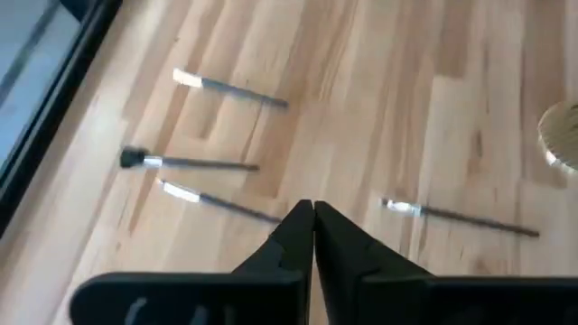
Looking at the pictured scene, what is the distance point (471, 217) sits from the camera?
0.27m

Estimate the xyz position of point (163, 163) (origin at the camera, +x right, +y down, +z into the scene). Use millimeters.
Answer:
(-137, -3, 313)

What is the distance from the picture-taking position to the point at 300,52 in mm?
346

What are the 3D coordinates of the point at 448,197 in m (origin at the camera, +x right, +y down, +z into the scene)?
(0.149, 0.029, 0.276)

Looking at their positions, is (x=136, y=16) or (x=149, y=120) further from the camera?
(x=136, y=16)

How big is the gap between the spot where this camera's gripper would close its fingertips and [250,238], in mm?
184

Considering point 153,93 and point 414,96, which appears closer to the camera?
point 414,96

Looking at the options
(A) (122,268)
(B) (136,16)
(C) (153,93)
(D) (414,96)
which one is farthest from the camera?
(B) (136,16)

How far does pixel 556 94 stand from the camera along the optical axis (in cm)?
29.9

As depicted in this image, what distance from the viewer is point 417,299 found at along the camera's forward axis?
0.129ft

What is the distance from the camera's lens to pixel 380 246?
2.77 inches

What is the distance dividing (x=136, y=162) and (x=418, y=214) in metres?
0.29

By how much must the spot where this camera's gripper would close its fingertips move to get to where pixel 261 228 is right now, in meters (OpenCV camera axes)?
(-0.039, 0.041, 0.172)

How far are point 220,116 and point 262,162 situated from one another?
0.245 ft

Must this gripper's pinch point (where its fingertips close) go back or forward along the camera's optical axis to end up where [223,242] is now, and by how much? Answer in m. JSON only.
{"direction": "forward", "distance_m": 0.171}

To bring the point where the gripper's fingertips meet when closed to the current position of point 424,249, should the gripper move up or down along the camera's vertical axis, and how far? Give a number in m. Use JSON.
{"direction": "down", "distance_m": 0.056}

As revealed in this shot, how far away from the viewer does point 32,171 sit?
0.32 m

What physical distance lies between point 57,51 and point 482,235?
1.747 ft

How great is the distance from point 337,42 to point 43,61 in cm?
37.2

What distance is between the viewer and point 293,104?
1.062 ft

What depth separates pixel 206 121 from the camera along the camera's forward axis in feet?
1.07

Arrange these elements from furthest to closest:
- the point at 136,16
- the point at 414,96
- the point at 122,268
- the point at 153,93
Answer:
the point at 136,16
the point at 153,93
the point at 414,96
the point at 122,268

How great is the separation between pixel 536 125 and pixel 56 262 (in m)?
0.50

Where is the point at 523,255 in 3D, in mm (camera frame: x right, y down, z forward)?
(203, 78, 253)

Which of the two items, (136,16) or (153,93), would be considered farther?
(136,16)

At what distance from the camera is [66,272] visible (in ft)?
0.93

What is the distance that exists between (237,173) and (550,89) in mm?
337
